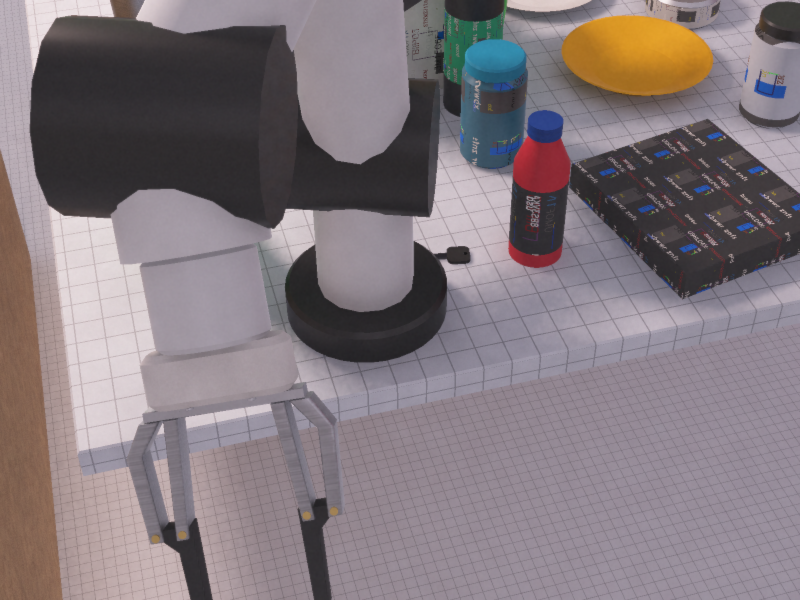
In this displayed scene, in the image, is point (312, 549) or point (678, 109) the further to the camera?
point (678, 109)

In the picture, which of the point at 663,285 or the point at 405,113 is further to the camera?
the point at 663,285

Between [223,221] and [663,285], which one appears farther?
[663,285]

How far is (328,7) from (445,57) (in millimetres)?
520

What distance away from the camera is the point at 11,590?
49.50 inches

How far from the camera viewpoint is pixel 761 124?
1.29 metres

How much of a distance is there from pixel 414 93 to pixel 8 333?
0.92 metres

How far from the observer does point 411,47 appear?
1.31 metres

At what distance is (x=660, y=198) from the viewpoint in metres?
1.16

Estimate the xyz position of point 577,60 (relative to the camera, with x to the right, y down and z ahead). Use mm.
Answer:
(195, -263, 1370)

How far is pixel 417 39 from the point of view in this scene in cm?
130.4

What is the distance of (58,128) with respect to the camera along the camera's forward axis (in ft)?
2.03

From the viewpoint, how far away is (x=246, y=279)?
0.66 m

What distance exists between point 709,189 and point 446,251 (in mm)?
255

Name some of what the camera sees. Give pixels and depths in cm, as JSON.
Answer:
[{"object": "key", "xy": [455, 255], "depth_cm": 114.6}, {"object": "bottle", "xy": [539, 193], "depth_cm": 107.9}]

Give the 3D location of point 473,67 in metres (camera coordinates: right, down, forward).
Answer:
(0.069, -0.219, 1.176)

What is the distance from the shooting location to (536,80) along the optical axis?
1365mm

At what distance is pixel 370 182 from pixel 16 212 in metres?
1.32
